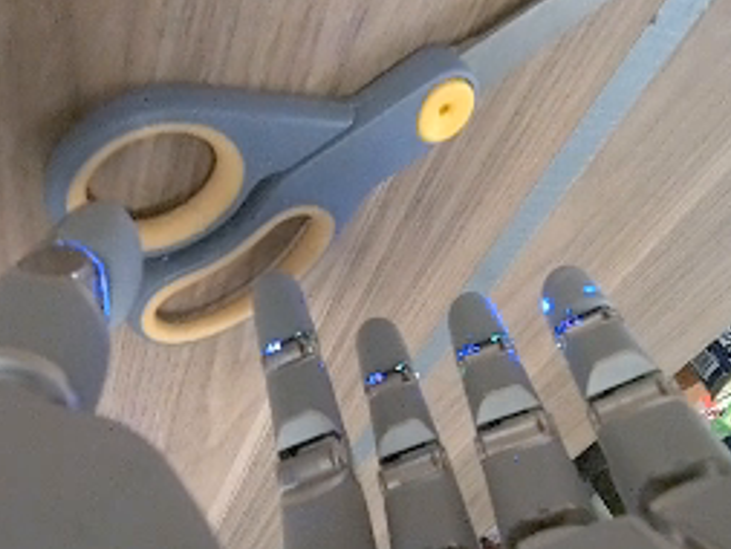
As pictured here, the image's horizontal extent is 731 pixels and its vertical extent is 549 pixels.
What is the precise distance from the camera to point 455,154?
22.1 centimetres

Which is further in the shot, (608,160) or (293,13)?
(608,160)

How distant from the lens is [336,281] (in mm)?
238

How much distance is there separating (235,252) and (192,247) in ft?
0.041

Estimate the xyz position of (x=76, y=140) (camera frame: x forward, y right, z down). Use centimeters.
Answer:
(14.4, -6.6, -2.8)

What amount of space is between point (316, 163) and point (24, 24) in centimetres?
7.5

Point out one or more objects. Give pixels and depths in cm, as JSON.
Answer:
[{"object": "scissors", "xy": [301, 157], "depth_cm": 17.5}]

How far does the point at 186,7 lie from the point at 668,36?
0.156 metres

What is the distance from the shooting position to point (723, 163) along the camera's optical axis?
11.97 inches

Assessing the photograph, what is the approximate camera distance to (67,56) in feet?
0.461

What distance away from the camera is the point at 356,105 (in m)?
0.180

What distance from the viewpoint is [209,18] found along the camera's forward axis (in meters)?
0.151

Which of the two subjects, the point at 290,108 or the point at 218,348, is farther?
the point at 218,348

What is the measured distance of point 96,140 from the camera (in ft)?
0.476

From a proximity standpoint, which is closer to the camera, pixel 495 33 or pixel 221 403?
pixel 495 33

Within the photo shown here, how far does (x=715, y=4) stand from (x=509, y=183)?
73 mm

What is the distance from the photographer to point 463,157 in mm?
224

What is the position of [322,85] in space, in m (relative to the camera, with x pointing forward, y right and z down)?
(0.178, -0.013, -0.044)
